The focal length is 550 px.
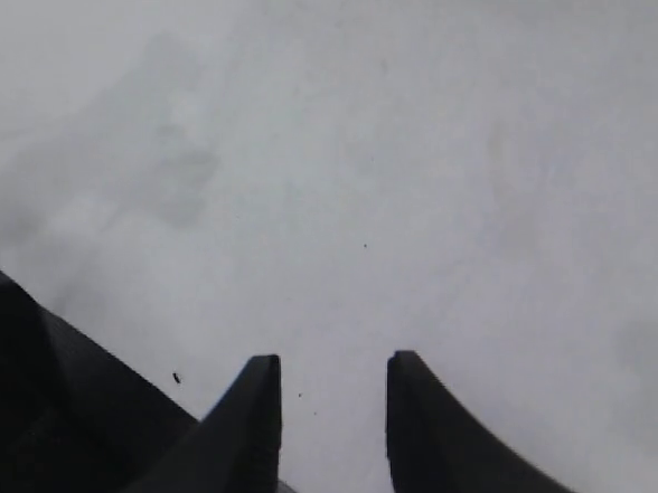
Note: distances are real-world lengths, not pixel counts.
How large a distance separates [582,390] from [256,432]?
240 mm

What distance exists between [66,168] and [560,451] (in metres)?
0.405

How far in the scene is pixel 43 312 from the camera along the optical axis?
16.26 inches

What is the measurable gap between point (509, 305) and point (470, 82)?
0.147 metres

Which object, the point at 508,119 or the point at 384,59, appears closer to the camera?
the point at 508,119

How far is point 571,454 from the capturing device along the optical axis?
27.6 centimetres

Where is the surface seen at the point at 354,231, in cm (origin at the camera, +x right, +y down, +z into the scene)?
(1.6, -0.9, 34.9)

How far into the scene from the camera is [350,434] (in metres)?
0.314

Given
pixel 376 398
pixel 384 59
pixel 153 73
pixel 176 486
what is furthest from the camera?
pixel 153 73

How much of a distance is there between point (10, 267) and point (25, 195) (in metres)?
0.062

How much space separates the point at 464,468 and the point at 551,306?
0.243 metres

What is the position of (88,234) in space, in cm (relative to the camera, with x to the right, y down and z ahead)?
(-18.3, -1.0, 42.2)

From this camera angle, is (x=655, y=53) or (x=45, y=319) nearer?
(x=655, y=53)

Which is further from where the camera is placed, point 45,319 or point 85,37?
point 85,37

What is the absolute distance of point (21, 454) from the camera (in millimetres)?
385

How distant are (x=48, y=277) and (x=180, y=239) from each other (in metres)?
0.116

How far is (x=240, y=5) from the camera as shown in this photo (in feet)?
1.435

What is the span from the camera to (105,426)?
14.51 inches

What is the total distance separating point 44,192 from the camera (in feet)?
1.475

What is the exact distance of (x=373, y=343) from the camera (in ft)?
1.064

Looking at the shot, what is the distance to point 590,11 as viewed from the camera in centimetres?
34.0

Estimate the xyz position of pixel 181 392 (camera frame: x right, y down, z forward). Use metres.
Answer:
(-0.094, 0.094, 0.357)

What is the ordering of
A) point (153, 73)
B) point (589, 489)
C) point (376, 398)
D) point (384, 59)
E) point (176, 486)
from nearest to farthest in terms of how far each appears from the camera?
point (176, 486) → point (589, 489) → point (376, 398) → point (384, 59) → point (153, 73)
